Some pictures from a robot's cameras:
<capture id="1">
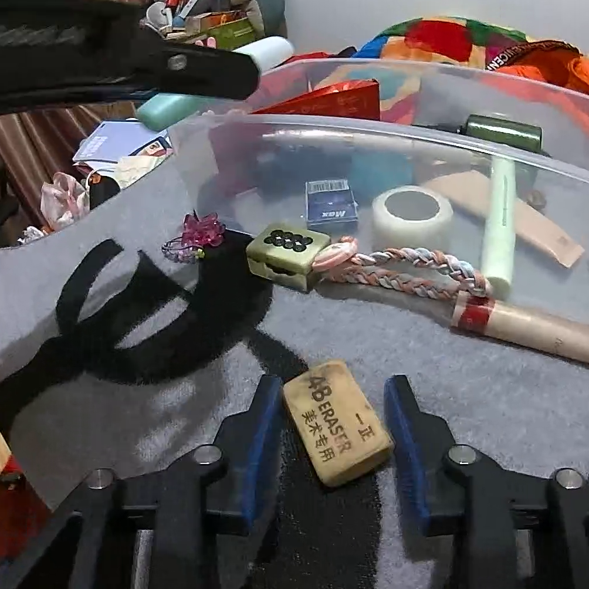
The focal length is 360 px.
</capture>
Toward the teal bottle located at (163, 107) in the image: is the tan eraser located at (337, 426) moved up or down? Up
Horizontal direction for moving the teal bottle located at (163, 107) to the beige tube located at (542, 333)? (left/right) Right
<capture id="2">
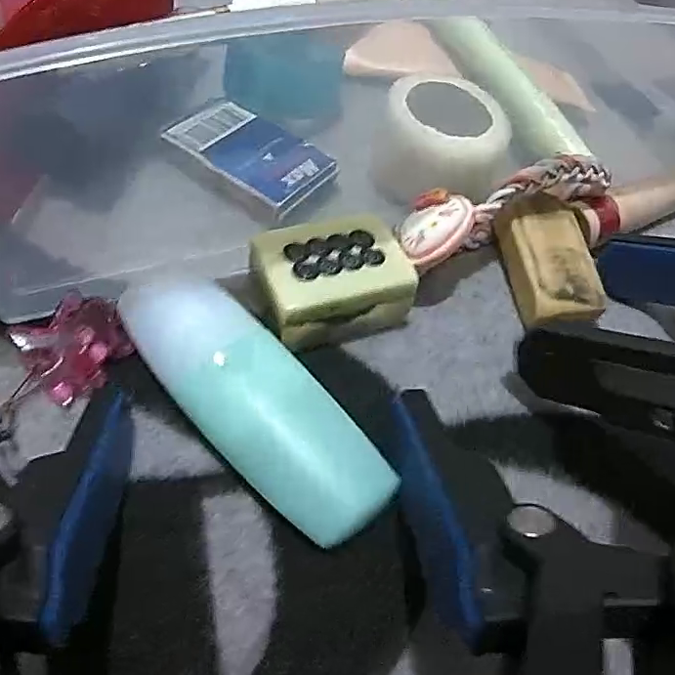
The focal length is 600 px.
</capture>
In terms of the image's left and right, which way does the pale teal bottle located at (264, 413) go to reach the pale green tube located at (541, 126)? Right
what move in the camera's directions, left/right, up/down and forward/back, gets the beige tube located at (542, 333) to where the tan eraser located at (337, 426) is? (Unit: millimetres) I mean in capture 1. Left: 82 mm; down: 25 mm; back: 20 mm
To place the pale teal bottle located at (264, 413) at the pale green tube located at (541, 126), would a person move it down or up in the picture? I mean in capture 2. Up
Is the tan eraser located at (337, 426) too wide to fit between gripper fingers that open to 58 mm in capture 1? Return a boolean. False
